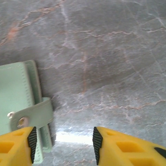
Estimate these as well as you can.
end effector approach distance the card holder at (4, 97) - 0.053 m
sideways offset of the card holder at (4, 97) from fingertips - Left: 0.064 m
